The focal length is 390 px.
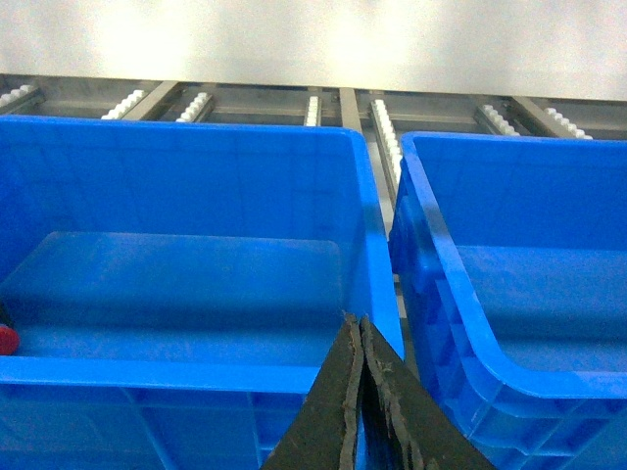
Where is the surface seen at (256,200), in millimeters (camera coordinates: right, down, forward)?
(-81, -55, 489)

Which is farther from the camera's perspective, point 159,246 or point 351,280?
point 159,246

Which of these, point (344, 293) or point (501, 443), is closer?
point (501, 443)

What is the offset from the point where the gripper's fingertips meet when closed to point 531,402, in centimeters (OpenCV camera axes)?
(10.7, 6.5, 11.5)

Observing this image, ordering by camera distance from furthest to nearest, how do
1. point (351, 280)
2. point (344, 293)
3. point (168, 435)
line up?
point (344, 293) > point (351, 280) > point (168, 435)

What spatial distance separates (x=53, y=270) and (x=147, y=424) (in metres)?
0.366

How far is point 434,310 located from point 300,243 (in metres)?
0.256

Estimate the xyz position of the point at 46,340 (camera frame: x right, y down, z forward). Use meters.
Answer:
(-0.292, 0.102, 0.413)

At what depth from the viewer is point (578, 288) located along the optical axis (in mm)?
499

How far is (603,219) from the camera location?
0.520 meters

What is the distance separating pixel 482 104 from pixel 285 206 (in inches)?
30.92

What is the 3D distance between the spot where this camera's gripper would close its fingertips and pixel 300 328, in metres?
0.345

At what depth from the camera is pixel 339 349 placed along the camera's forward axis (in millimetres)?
86

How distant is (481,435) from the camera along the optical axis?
0.248 metres

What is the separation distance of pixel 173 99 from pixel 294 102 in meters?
0.305

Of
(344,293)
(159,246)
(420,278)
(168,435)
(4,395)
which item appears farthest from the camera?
(159,246)

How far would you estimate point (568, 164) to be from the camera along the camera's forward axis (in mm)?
467

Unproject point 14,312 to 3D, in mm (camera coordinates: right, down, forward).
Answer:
(-346, 77, 438)

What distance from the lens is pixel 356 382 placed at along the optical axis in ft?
0.260

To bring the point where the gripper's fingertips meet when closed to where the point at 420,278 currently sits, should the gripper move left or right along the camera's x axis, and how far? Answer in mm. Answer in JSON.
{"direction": "right", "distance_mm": 70}

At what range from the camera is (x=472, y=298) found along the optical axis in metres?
0.249

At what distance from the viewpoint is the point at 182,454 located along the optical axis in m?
0.251

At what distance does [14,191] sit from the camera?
470 mm

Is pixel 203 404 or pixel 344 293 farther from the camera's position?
pixel 344 293

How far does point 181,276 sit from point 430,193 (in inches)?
12.56

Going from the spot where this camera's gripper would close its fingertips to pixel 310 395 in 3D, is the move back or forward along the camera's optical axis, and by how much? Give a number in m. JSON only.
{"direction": "back", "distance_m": 0.028}

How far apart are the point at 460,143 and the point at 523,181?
10.3cm
